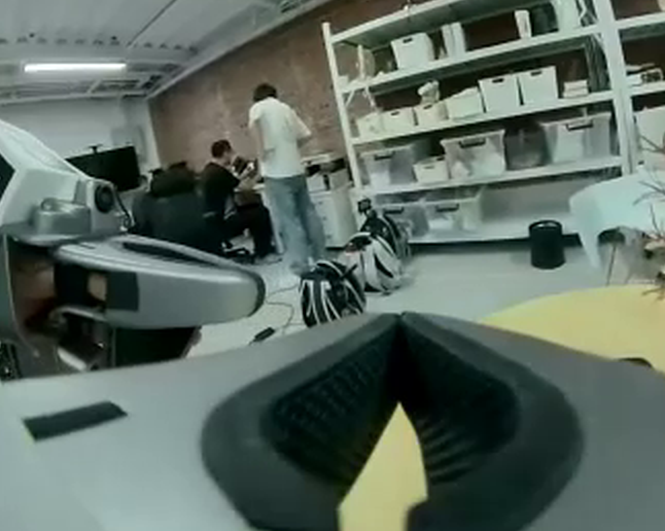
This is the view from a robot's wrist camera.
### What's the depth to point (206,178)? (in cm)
277.8 cm, roughly.

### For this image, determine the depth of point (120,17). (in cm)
Approximately 237.0 cm.

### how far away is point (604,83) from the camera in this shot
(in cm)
That's 142.1 cm.

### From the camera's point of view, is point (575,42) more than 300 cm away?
No.

